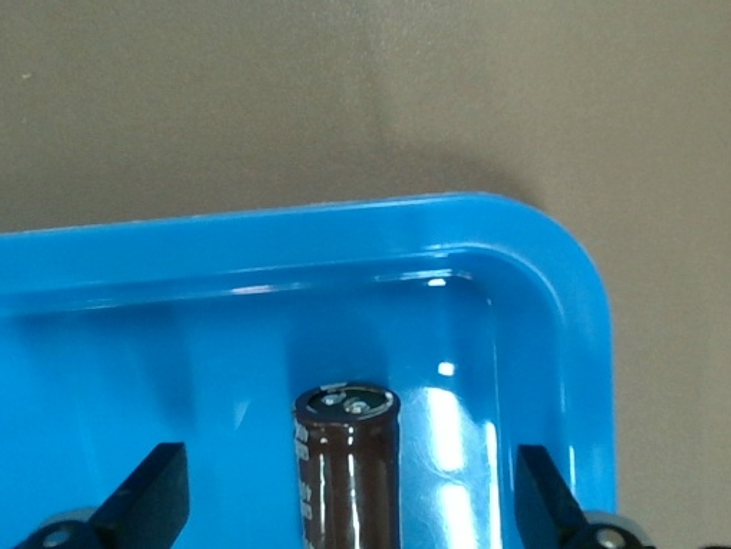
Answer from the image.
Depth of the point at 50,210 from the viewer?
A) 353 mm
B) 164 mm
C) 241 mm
B)
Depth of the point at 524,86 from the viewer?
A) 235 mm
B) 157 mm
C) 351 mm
B)
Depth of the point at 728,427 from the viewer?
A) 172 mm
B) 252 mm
A)
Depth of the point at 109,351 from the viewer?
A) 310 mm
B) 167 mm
B)
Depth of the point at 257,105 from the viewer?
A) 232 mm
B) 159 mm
B)
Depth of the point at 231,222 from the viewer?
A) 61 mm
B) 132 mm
B)
